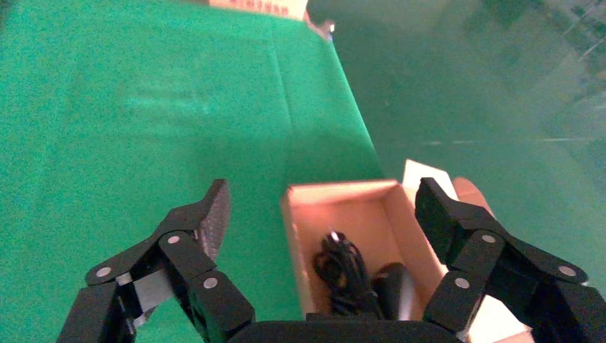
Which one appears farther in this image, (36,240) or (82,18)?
(82,18)

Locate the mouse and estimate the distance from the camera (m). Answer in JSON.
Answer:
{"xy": [394, 286], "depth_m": 0.366}

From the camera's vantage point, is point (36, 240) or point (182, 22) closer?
point (36, 240)

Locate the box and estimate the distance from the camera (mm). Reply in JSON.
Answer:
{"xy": [336, 195], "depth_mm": 426}

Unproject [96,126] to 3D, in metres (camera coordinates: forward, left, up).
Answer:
(0.422, 0.284, 0.067)

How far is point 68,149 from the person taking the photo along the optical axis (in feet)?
1.292

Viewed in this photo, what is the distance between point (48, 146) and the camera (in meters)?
0.389

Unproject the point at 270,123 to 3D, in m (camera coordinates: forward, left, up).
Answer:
(0.515, 0.057, 0.085)

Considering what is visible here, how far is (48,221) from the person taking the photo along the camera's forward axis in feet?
1.120

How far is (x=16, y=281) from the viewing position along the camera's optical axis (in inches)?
12.01

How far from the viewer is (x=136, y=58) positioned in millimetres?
508

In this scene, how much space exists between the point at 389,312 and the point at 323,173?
0.720 feet

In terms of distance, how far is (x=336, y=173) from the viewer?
1.628ft

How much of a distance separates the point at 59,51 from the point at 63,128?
0.512 feet

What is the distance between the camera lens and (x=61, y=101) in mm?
428

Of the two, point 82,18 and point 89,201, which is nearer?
point 89,201

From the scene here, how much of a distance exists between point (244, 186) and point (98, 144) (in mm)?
198

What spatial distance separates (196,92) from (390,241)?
380 millimetres

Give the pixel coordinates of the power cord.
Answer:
(344,271)

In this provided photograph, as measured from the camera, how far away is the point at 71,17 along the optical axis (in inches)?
20.35
